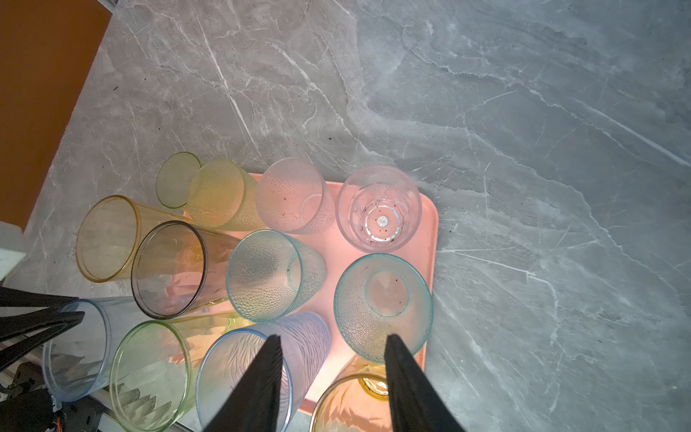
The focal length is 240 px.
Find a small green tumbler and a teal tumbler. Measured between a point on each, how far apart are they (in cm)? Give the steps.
Small green tumbler: at (175, 180), depth ≈ 32.4 cm
Teal tumbler: at (380, 303), depth ≈ 20.1 cm
Difference in the image plane ≈ 27.6 cm
Depth difference = 32.4 - 20.1 = 12.3 cm
Straight-line distance = sqrt(difference in the image plane^2 + depth difference^2) = sqrt(27.6^2 + 12.3^2) = 30.2 cm
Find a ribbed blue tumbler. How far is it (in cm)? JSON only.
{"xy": [229, 359], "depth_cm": 19.8}
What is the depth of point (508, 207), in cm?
29.4
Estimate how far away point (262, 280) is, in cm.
22.6
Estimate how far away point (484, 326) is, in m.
0.276
